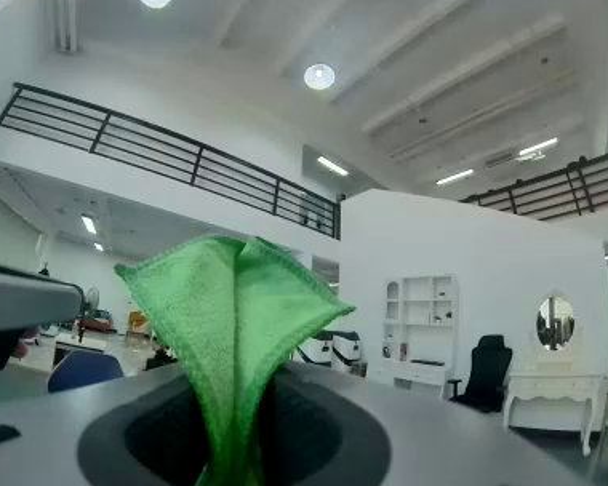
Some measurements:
1. i need the depth for pixel (232, 117)
The depth is 3.83 metres.
2. Less than 1.1 metres from the camera: is that where pixel (402, 368) is? (Y/N)
N
3. Pixel (364, 215) vs pixel (447, 154): is the first one farther from the camera? (Y/N)
N
4. distance camera pixel (434, 106)
It's 5.03 metres away.
5. How far away does pixel (204, 151) sit from the point where this was shot?
3.33 metres from the camera.
6. Work out how far pixel (263, 200) is from the camera's viewpoint.
The camera is 3.86 metres from pixel (263, 200).
7. What's the length of the vector from pixel (402, 368) to pixel (434, 106)?
Straight line: 5.37 metres.
8. Please estimate how far pixel (447, 154) lies from pixel (232, 117).
Estimated: 5.78 metres.
